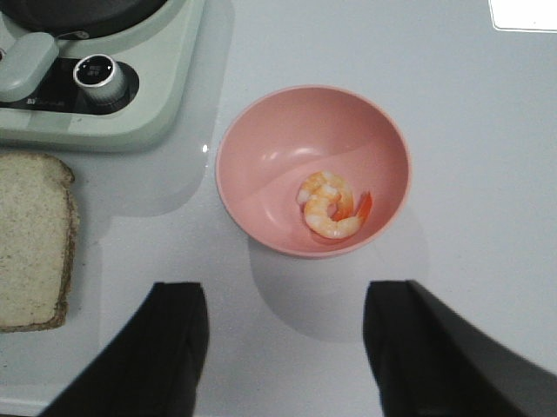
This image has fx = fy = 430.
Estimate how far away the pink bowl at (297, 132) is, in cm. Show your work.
Actual span ≈ 13.3 cm
Edge pixels: (249, 106), (377, 234)
Apparent span = √((377 − 249)² + (234 − 106)²) = 181 px
Distance from the camera = focal length × actual span ÷ apparent span = 430 × 13.3 ÷ 181 = 31.6 cm
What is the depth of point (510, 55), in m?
0.406
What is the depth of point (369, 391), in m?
0.291
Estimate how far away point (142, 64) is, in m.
0.343
